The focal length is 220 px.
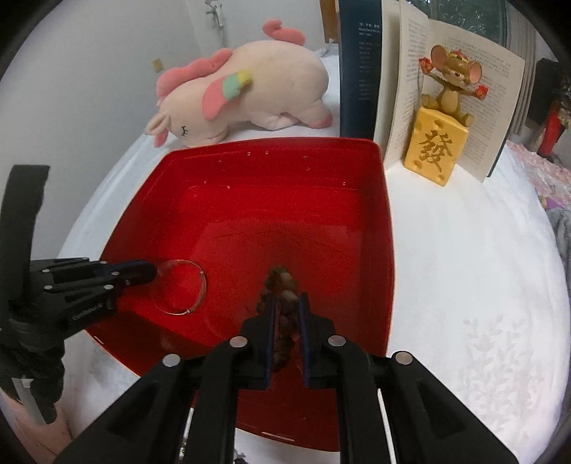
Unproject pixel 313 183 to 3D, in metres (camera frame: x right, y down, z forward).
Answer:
(0.032, -0.067, 0.239)

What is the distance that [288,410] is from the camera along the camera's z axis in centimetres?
12.9

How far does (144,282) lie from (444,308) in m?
0.273

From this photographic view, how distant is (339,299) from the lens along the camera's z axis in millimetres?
175

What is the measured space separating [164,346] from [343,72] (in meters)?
0.333

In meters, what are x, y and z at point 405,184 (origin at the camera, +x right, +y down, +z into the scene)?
(0.148, -0.072, 0.231)

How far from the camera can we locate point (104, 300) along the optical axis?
108 mm

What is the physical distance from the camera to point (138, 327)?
0.182m

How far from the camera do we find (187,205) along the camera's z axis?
27.3cm

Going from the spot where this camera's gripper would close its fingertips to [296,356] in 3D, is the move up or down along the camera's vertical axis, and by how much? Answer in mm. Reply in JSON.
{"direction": "down", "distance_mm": 53}

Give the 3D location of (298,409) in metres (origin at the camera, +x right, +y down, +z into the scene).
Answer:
(0.010, 0.124, 0.129)

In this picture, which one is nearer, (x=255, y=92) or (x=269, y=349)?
(x=269, y=349)

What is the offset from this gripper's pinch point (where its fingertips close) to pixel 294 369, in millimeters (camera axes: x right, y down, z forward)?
(7, 62, 22)

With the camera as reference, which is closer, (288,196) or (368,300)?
(368,300)

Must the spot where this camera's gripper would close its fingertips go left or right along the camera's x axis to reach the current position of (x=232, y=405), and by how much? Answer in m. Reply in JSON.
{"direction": "left", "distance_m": 0.016}

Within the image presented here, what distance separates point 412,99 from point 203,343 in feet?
1.093

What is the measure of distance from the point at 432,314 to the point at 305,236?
0.142 m

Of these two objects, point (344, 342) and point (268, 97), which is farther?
point (268, 97)

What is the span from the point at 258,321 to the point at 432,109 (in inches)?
10.82

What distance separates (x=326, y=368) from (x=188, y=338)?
15.7 centimetres

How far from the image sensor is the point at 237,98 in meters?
0.254

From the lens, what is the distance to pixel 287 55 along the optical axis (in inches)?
8.81

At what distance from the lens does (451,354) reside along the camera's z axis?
0.125 meters

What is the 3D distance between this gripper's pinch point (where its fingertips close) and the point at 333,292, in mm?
64

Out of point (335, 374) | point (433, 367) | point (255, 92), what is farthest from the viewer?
point (255, 92)

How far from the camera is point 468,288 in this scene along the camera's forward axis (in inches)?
5.94

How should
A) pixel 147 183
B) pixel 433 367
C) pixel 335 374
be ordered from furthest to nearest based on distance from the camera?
pixel 147 183 → pixel 433 367 → pixel 335 374
